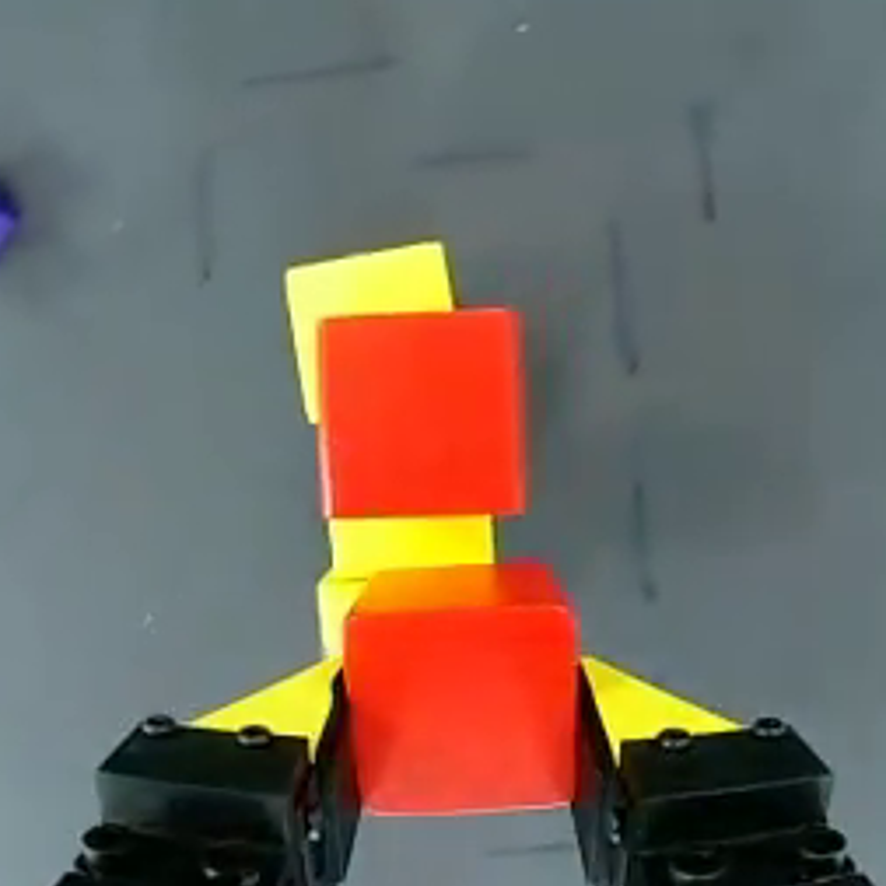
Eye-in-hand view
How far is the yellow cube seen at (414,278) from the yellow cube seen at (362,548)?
5.1 cm
